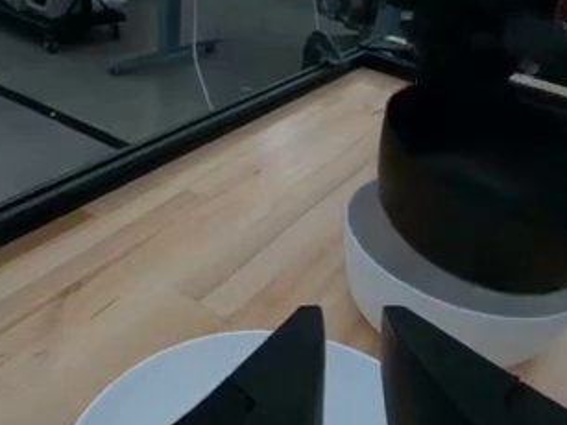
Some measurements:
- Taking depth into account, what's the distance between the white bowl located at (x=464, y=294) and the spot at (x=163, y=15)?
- 326.9 centimetres.
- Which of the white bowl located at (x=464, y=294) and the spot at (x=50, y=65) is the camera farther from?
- The spot at (x=50, y=65).
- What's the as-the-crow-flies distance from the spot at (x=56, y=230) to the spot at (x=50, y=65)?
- 291.9 centimetres.
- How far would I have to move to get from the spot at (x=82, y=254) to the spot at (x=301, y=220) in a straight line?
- 16.3 centimetres.
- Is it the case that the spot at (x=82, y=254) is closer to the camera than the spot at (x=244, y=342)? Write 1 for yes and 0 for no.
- 0
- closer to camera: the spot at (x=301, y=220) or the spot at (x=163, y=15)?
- The spot at (x=301, y=220).
